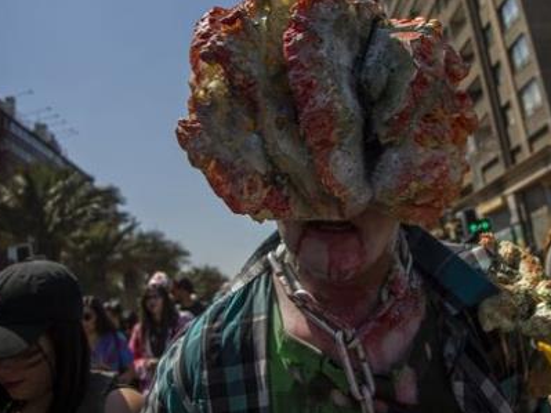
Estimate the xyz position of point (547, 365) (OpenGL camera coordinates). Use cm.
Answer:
(54, -32, -116)

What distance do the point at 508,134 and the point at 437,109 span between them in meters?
29.5

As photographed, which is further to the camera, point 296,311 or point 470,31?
point 470,31

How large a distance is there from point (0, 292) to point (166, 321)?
4649 millimetres

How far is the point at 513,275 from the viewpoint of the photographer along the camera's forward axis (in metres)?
1.26

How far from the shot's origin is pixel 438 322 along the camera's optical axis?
3.92 feet

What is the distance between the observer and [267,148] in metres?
1.05

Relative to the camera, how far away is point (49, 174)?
21277mm

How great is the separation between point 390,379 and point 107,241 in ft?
74.7

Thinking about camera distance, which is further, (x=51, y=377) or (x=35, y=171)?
(x=35, y=171)

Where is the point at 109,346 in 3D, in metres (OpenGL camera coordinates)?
(-1.53, -1.30, -5.74)

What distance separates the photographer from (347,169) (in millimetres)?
977

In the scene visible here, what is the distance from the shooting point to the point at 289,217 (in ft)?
3.43

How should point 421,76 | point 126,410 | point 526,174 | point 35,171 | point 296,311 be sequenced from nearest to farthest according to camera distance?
point 421,76 → point 296,311 → point 126,410 → point 35,171 → point 526,174

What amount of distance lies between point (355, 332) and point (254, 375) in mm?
215

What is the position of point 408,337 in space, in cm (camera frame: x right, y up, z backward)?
(26, -26, -118)

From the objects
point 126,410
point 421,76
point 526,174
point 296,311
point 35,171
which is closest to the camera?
point 421,76

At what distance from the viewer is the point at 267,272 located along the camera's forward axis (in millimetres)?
1339

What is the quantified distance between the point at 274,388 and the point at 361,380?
175 millimetres

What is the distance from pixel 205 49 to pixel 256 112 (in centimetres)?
14

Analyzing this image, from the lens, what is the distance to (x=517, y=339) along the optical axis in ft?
3.82

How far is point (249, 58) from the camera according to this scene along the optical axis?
1.06 m

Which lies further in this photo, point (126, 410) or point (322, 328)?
point (126, 410)
